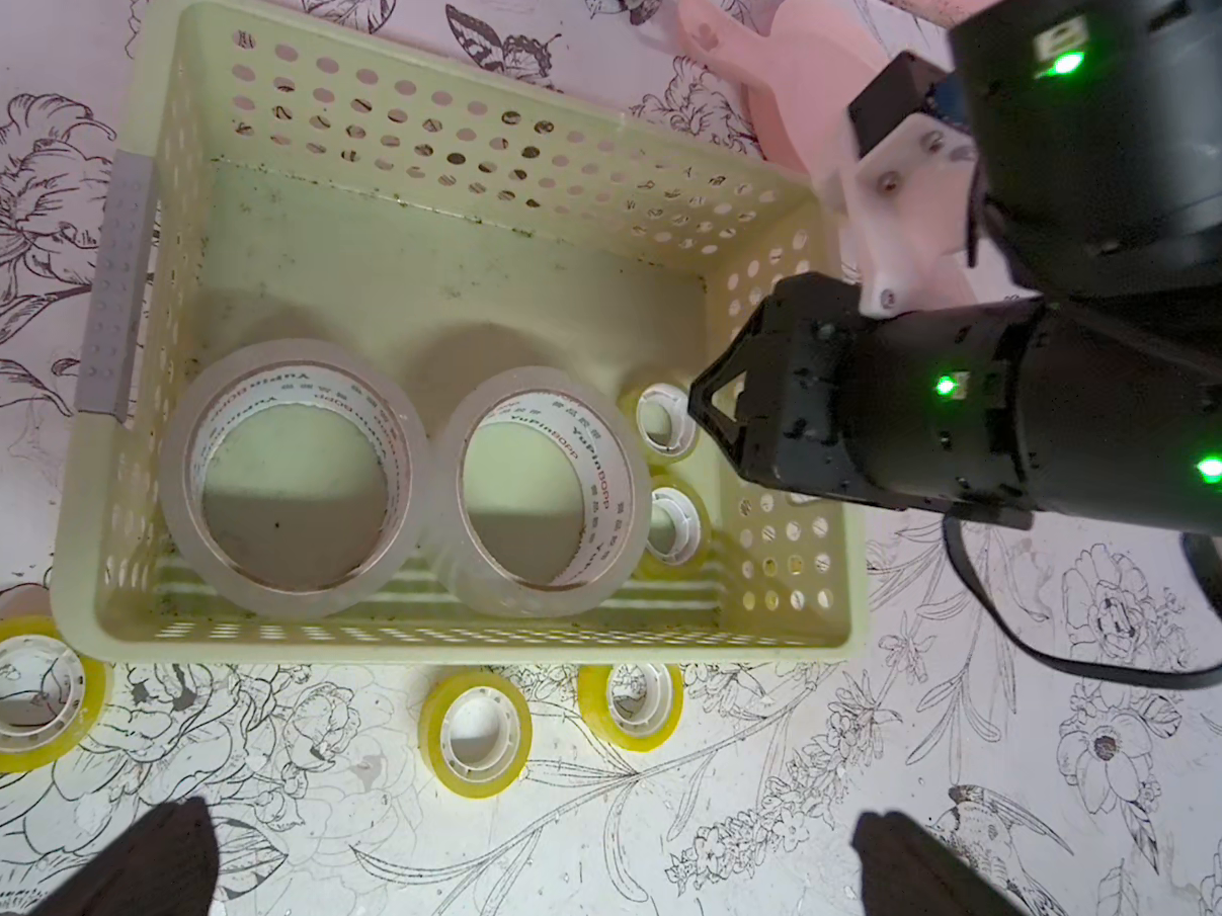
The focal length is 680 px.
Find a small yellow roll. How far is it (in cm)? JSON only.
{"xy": [630, 701], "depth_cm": 33.2}
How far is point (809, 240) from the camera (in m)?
0.325
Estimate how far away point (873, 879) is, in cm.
9.8
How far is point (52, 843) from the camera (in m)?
0.240
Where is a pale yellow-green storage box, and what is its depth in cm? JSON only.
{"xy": [407, 207], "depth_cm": 33.6}
